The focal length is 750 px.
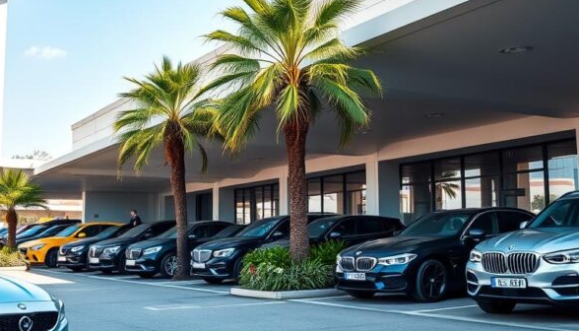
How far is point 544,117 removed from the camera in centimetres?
2073

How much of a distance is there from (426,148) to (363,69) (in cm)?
1051

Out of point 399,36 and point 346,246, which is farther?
point 346,246

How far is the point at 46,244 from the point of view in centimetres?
2721

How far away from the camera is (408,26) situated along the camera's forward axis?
12.4m

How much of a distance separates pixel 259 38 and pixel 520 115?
902cm

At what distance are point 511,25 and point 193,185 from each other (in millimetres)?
31606

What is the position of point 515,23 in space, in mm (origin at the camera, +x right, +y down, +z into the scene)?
(3695, -2332, 12457)

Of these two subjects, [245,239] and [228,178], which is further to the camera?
[228,178]

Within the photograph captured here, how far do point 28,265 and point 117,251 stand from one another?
21.5 feet

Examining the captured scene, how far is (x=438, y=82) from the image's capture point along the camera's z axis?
16.5 metres

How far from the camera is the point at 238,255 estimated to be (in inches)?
710

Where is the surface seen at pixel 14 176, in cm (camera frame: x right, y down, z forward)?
(-1107, 46, 2979)

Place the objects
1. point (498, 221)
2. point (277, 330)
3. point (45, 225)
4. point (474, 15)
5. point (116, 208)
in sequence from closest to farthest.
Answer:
point (277, 330)
point (474, 15)
point (498, 221)
point (45, 225)
point (116, 208)

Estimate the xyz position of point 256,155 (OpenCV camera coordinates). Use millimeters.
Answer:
(-1282, -400, 29016)

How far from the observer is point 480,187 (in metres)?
24.4

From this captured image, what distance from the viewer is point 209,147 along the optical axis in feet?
87.6

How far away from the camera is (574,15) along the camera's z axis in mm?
12189

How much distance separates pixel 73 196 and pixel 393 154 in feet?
104

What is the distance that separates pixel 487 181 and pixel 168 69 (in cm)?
1078

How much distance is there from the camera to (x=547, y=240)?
10045 mm

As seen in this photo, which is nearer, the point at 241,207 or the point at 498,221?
the point at 498,221

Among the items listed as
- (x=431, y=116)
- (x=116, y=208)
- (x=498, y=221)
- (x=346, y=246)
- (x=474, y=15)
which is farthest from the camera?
(x=116, y=208)
